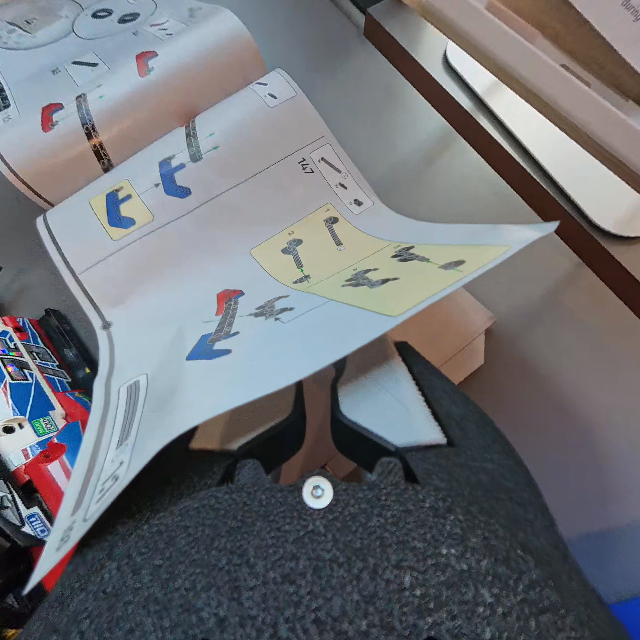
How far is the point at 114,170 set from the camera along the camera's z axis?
17.8 centimetres

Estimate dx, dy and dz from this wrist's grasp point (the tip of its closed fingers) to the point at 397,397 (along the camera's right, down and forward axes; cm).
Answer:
(2.2, 3.6, -7.6)

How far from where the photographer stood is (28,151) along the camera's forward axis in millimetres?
175

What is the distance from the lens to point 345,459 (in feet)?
0.544

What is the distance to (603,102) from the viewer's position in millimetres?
123

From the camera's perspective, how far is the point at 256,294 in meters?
0.168

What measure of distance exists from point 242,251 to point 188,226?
38 mm

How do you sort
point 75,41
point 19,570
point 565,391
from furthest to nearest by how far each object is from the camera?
point 75,41, point 565,391, point 19,570

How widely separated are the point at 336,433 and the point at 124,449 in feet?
0.171

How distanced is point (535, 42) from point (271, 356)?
0.200 metres

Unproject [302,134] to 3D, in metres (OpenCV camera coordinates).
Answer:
(-0.012, -0.130, 0.188)

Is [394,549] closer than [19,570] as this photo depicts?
Yes

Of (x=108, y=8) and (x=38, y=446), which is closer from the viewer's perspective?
(x=38, y=446)

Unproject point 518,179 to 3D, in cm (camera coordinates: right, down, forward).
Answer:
(15.2, -10.8, 20.6)

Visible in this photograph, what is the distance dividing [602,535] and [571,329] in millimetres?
120

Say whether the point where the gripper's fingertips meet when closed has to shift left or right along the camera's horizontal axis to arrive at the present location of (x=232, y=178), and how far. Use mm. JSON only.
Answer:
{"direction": "left", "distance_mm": 59}

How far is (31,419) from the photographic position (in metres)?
0.136

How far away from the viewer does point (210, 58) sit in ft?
0.632

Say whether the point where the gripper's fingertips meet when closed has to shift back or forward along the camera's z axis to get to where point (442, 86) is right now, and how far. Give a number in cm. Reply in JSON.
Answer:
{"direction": "forward", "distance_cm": 7.4}

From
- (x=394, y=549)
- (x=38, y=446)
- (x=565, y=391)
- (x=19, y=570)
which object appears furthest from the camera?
(x=565, y=391)

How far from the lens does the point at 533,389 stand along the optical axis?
0.564 feet

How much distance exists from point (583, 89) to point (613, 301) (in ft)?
0.442

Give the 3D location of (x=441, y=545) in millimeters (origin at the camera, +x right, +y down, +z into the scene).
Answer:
(20, 38, 45)

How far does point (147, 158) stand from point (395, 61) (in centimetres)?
22.3

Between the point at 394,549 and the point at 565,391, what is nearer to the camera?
the point at 394,549

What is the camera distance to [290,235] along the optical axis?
7.22 inches

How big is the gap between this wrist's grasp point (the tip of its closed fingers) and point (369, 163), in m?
0.131
